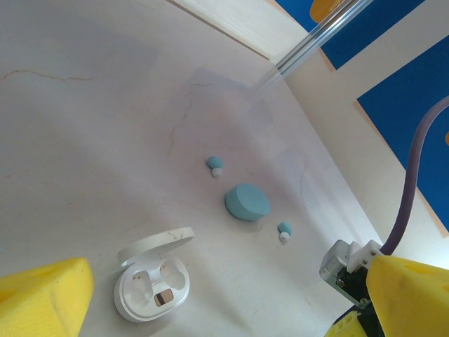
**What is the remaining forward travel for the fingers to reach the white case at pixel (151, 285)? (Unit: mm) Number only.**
71

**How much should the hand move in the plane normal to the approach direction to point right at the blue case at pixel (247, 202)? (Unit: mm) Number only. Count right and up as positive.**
[23, -104]

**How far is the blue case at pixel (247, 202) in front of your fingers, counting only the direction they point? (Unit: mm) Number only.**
204

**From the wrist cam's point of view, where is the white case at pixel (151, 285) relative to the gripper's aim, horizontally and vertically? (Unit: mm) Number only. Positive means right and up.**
[-55, -89]

